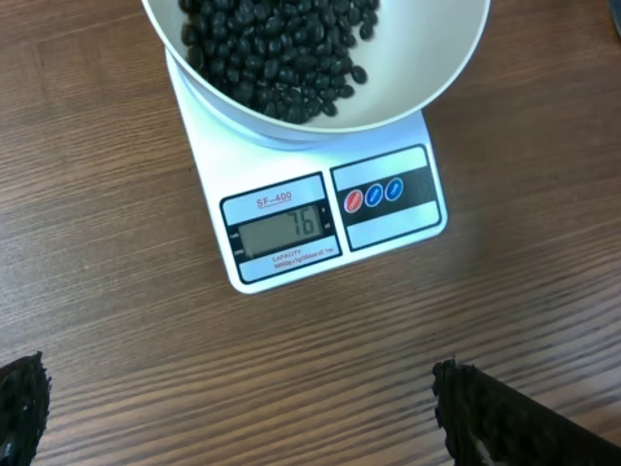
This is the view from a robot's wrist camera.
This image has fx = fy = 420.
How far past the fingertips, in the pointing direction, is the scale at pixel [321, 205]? Roughly 17.6 centimetres.
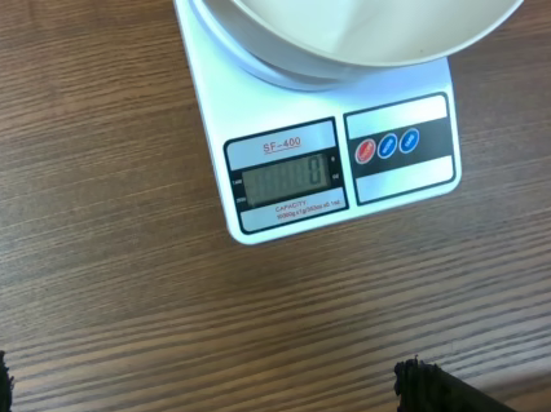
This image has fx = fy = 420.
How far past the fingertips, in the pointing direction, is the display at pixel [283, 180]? Roughly 16.2 centimetres.
